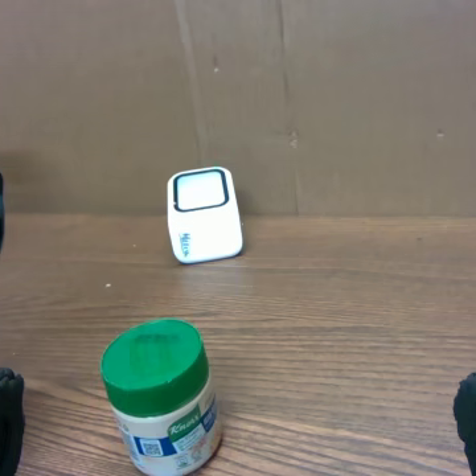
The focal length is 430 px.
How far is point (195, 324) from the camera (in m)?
0.435
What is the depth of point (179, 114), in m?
0.649
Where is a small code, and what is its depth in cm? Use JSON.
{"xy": [152, 450], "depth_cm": 25.9}
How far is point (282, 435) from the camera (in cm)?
30.2
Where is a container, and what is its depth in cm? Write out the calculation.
Pixel: (155, 364)
Endpoints: (115, 413), (212, 385)
Size in the image = √((212 - 115)² + (413 - 385)²) = 101 px
Physical size ≈ 5.9 cm
Depth = focal length × physical size / size in the image = 430 × 5.9 / 101 = 25.1 cm
